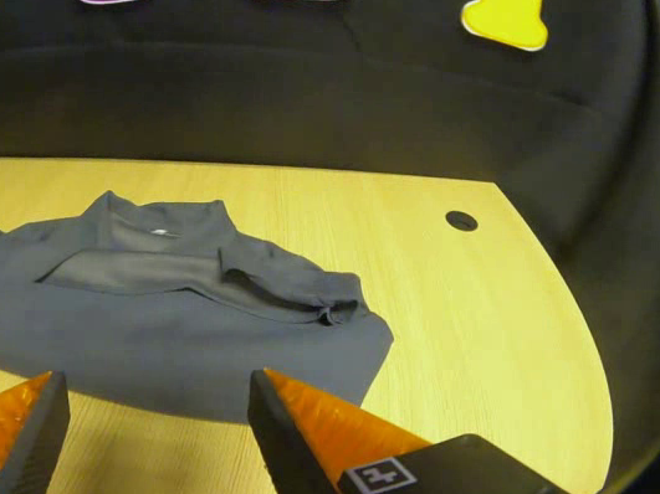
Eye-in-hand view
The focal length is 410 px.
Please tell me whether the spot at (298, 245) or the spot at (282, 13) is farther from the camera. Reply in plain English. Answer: The spot at (298, 245) is farther.
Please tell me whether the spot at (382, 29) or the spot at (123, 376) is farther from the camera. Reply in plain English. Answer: The spot at (382, 29) is farther.
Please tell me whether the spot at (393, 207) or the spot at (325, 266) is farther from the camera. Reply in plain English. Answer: The spot at (393, 207) is farther.
